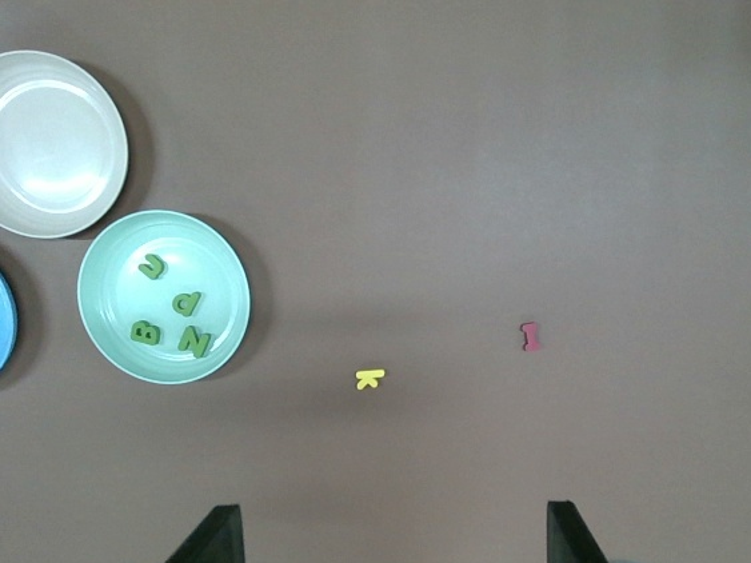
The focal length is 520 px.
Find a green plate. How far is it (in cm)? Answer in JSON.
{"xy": [164, 303], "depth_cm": 60.1}
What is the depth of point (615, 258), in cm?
59.0
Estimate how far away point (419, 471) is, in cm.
63.1
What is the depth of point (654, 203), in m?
0.580
